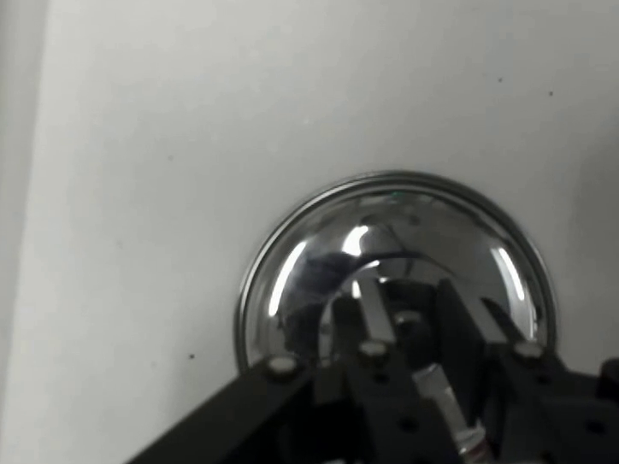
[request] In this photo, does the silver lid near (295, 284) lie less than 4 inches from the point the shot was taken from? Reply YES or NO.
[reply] NO.
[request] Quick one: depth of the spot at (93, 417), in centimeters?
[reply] 18 centimeters.
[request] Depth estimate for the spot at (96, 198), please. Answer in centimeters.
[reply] 18 centimeters.
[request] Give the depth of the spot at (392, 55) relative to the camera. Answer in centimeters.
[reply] 18 centimeters.
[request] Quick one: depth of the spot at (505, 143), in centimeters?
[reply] 18 centimeters.
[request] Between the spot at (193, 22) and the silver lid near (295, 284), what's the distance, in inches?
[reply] 3 inches.
